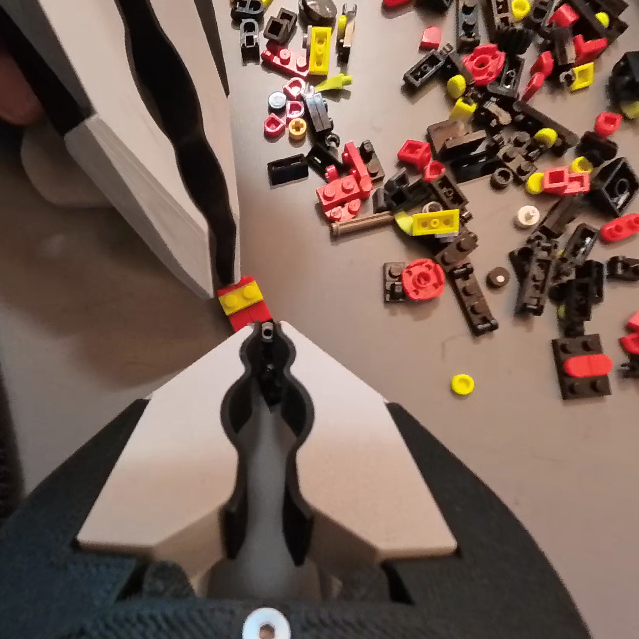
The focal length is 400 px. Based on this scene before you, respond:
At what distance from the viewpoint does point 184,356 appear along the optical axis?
0.16 meters

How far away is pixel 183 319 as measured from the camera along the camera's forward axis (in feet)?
0.53

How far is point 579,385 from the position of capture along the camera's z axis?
163mm

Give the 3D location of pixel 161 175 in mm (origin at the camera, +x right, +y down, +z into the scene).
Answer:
(-47, -41, 114)

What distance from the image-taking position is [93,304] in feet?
0.52

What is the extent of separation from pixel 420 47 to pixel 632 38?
8.6cm

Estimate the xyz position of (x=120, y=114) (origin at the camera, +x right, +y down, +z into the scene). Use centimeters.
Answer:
(-5.3, -5.3, 10.4)

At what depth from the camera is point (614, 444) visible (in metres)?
0.16

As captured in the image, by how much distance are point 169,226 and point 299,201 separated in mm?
69

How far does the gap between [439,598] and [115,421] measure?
7.0 centimetres

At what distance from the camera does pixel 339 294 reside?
168mm

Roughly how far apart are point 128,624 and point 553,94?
0.754 feet

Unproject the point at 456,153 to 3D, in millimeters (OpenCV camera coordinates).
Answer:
(53, -65, 177)

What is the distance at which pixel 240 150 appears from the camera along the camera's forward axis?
0.18 meters

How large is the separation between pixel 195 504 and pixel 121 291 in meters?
0.12

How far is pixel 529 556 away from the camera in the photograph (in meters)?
0.06

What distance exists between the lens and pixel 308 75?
18.4cm
